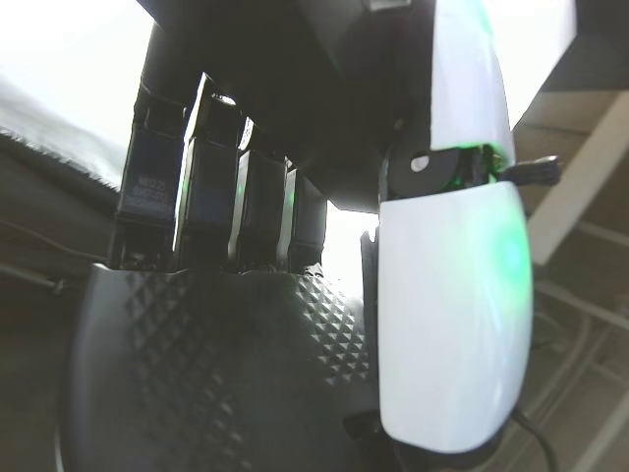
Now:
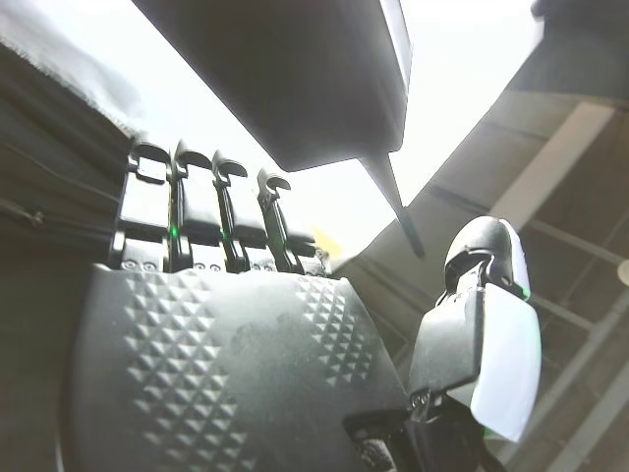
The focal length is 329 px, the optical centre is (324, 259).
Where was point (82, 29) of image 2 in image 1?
[75, 106]
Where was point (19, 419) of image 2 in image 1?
out of view
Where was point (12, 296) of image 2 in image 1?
[37, 364]
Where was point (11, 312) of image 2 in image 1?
[36, 380]
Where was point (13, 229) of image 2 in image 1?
[37, 296]
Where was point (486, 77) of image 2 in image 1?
[513, 88]
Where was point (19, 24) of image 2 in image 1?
[11, 111]
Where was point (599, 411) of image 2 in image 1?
out of view
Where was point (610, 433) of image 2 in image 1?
out of view
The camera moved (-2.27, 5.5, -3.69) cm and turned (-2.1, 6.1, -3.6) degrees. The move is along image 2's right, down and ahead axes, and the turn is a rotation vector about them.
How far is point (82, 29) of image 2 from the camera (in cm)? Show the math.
Match in image 1: (75, 106)
Lens distortion: too large to triangulate
Depth by eye ≈ 32.5 cm
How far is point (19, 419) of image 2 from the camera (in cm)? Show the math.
Match in image 1: out of view, so can't triangulate
Depth by eye ≈ 40.8 cm
